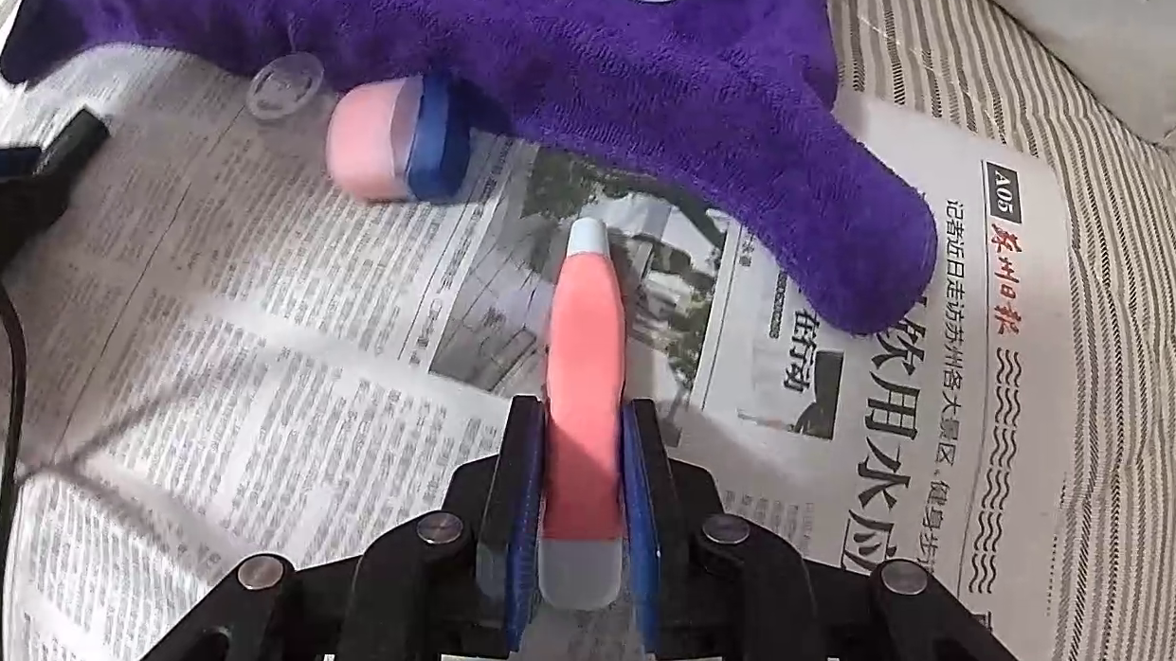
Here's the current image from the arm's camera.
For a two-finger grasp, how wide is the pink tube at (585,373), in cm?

approx. 1.5cm

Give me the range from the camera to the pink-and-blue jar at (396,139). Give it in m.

approx. 0.138m

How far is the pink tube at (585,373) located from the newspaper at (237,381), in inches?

approx. 3.5in

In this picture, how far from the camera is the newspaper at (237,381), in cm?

approx. 12.6cm

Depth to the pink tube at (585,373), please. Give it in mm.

approx. 121mm

